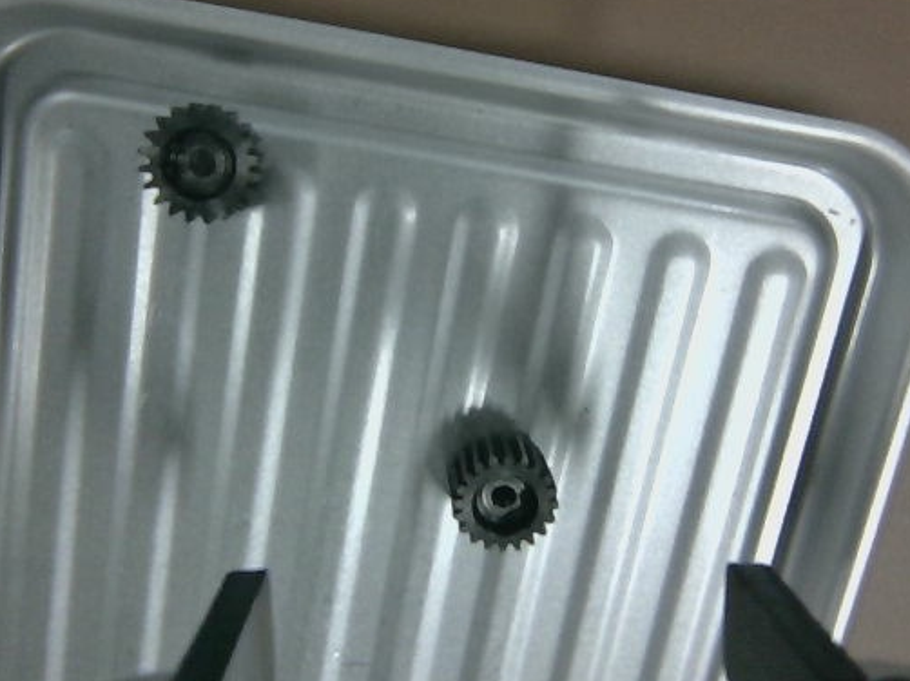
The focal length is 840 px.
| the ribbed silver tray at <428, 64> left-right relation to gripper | left |
